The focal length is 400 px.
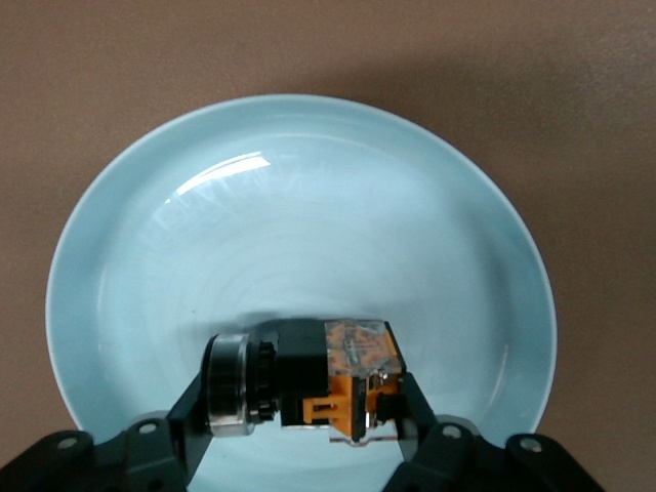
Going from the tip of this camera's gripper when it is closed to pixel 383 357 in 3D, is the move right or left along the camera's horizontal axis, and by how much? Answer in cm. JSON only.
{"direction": "right", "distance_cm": 2.8}

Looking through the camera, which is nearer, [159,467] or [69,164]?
[159,467]

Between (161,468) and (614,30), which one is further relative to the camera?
(614,30)

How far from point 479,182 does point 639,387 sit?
0.12m

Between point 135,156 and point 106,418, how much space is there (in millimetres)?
109

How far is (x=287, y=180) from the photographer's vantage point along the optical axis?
140 mm

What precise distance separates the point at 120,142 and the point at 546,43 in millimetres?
153

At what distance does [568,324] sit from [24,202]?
0.720 ft

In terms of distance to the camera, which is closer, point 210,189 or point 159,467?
point 159,467

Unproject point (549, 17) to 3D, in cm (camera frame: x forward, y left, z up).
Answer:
(12.8, -7.1, 7.6)

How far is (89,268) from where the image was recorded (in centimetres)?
14.5

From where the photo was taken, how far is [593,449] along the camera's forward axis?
6.73 inches

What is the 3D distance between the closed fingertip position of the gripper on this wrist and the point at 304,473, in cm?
4.0

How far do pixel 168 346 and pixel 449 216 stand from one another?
122 mm

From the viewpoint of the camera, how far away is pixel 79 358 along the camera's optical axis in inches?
6.03

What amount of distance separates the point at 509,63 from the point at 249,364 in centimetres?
13.3

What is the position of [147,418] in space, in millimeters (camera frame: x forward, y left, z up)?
(115, 54, -49)

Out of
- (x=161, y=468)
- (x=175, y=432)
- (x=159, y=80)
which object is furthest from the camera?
(x=159, y=80)

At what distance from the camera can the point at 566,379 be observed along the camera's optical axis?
16.3cm

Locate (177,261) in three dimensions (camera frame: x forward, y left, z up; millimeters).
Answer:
(152, 59, -4)

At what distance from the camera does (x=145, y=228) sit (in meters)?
0.15

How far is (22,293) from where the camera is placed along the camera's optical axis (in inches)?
6.50

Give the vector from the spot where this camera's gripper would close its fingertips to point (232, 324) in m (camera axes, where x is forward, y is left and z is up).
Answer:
(-0.005, 0.029, 0.033)

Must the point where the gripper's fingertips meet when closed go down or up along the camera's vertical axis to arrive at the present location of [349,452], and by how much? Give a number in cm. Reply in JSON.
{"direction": "down", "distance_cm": 2.6}

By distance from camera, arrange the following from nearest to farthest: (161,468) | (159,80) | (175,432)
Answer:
(161,468) < (175,432) < (159,80)

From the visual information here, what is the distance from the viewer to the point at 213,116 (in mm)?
124

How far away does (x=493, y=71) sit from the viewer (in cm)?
13.3
